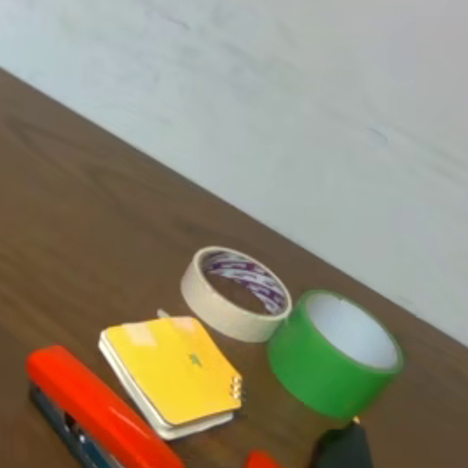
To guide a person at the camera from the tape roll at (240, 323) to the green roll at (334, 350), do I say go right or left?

Right.

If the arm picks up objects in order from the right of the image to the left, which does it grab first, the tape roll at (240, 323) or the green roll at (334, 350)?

The green roll.

